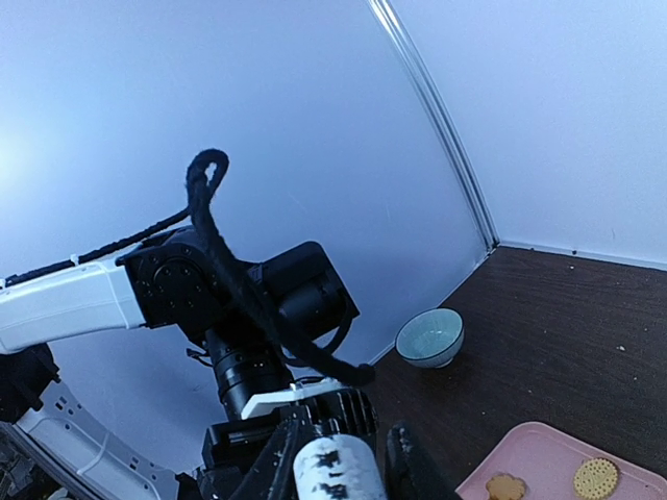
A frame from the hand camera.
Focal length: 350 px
(1) Suppose the planner flips the frame vertically. Which side, right or left, holds the pink rectangular plastic tray at pixel column 540, row 455?
A) right B) left
Solution: A)
(2) Were the pink rectangular plastic tray at pixel column 540, row 455 exchanged with an item placed at the very middle of the picture, in which direction, right or left, would the item be carried?
A) left B) right
Solution: B)
